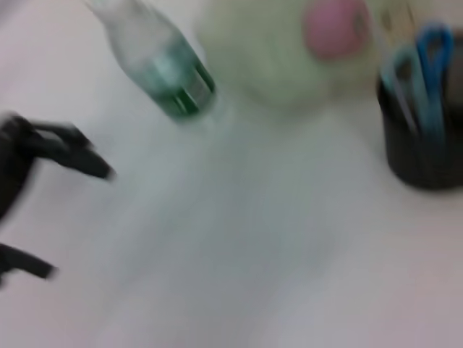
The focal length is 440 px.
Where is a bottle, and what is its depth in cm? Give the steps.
Location: (150, 48)
Opposite edges: (125, 71), (179, 31)
Size in the image = sqrt((179 - 125)^2 + (71 - 31)^2) = 67 px
Actual size: about 5.8 cm
Depth = focal length * actual size / size in the image = 440 * 5.8 / 67 = 38.1 cm
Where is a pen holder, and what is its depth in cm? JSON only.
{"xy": [427, 167], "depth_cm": 31.4}
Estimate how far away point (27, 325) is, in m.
0.435
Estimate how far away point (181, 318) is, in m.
0.381
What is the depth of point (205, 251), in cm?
39.9
